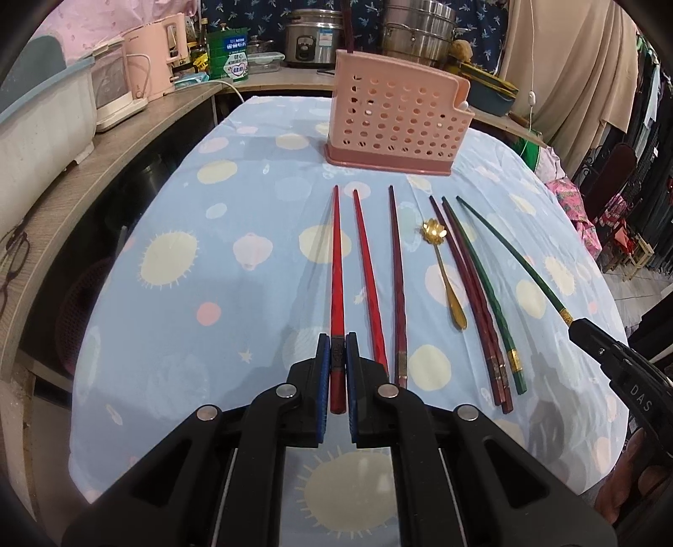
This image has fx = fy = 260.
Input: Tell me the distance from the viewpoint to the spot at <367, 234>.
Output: 0.24 m or so.
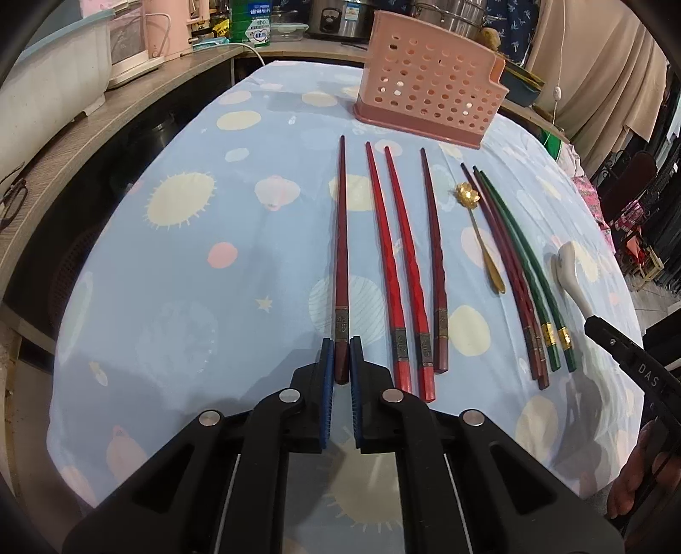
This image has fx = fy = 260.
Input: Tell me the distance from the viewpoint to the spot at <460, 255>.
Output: 0.19 m or so.
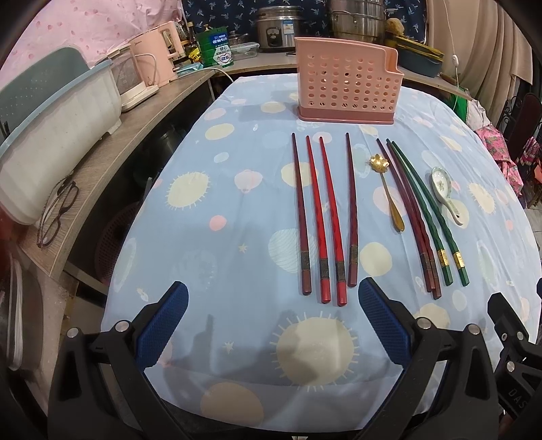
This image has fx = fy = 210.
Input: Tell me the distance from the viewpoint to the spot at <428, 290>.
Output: 0.15 m or so.
